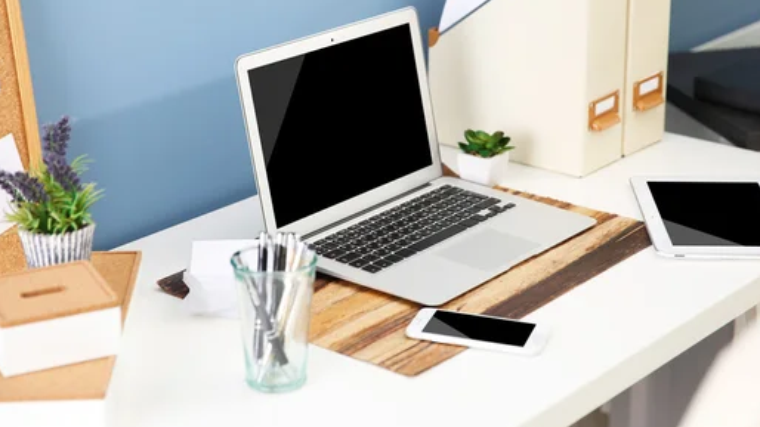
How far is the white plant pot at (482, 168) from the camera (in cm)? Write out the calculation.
Opposite edges: (457, 168), (507, 168)
Actual size ≈ 6.7 cm
Apparent size = 507 − 457 = 50 px
Focal length ≈ 1160 px
Depth = focal length × actual size ÷ apparent size = 1160 × 6.7 ÷ 50 = 155.4 cm
